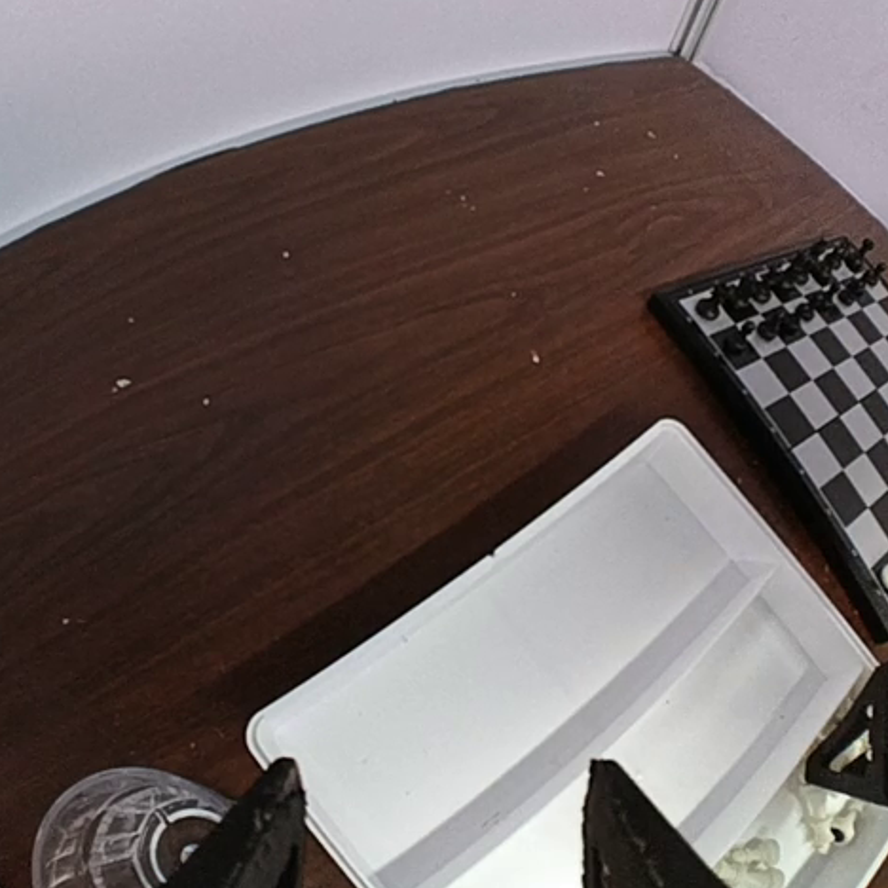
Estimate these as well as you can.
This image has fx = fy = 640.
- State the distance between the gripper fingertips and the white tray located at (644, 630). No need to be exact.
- roughly 10 inches
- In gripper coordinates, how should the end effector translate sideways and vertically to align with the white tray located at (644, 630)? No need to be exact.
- right by 4 inches; down by 5 inches
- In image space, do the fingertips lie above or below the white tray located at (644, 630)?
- below
